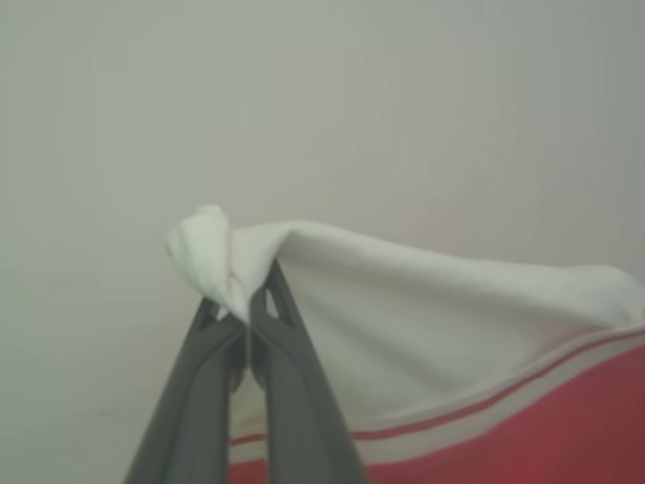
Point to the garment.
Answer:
(486, 436)

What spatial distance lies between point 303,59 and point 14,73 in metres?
0.20

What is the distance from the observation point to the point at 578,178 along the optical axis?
384 millimetres

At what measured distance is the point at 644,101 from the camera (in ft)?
1.26

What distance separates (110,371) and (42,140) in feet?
0.57

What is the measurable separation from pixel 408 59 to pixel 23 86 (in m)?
0.28

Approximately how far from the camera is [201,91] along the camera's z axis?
0.945 ft

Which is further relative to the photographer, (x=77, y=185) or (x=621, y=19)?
(x=621, y=19)

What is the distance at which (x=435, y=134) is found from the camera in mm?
346

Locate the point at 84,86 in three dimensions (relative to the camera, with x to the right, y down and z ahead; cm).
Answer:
(-16.2, -10.7, 26.4)

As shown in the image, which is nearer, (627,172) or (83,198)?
(83,198)

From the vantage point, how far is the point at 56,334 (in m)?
0.28

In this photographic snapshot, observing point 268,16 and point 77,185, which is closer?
point 77,185

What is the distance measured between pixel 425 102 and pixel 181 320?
251mm

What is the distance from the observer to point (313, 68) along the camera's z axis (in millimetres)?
312

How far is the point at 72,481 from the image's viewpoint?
1.052 ft

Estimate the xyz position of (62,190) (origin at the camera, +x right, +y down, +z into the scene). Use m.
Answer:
(-0.176, -0.035, 0.262)

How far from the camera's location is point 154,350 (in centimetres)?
29.9
